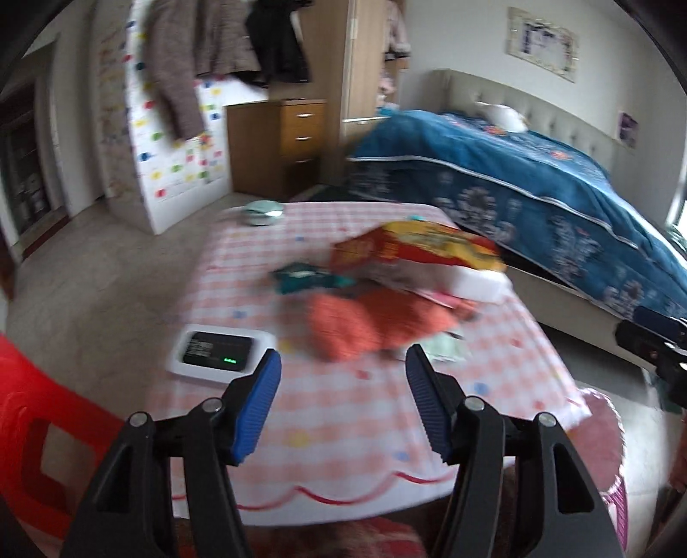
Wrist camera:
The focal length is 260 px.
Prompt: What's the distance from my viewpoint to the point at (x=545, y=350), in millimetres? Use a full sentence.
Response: The depth of the point at (x=545, y=350) is 249 mm.

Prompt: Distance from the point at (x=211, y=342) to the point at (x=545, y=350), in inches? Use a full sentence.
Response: The distance from the point at (x=545, y=350) to the point at (x=211, y=342) is 14.5 in.

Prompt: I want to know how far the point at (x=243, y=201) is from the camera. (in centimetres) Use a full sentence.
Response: The depth of the point at (x=243, y=201) is 146.2 cm.

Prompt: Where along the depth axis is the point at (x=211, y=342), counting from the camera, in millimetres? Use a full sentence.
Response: The point at (x=211, y=342) appears at a camera distance of 214 mm.

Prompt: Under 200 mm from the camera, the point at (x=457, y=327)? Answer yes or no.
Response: no

